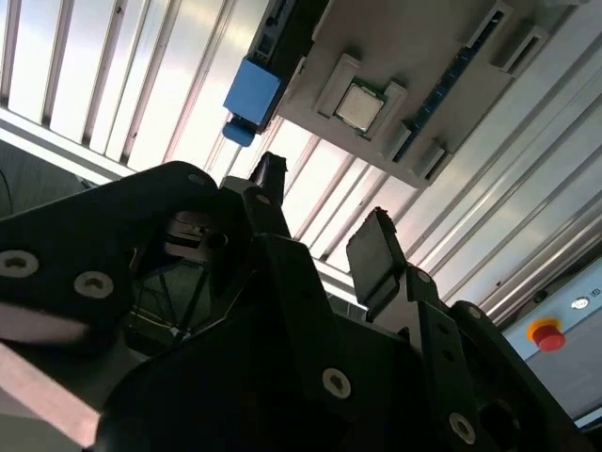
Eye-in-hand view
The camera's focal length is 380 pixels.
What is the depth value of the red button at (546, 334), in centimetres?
Approximately 40.3 cm
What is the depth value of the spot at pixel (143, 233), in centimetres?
Approximately 8.4 cm
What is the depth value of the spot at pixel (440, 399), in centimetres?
Approximately 7.1 cm
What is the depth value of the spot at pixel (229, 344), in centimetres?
Approximately 7.1 cm
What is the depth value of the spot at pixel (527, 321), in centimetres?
Approximately 41.8 cm
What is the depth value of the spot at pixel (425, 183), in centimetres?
Approximately 34.7 cm
